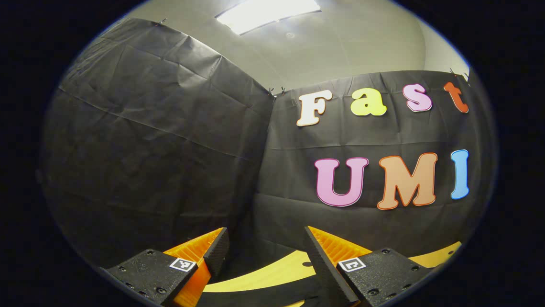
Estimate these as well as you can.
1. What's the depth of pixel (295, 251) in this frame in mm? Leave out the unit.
672
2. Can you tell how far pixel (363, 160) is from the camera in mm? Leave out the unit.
707
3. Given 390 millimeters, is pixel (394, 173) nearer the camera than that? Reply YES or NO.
NO
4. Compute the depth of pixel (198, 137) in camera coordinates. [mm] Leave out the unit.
670
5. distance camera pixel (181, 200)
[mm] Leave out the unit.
534
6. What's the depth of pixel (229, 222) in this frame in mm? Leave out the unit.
738
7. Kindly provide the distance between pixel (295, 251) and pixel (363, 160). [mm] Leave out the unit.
671
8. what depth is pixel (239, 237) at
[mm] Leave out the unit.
792
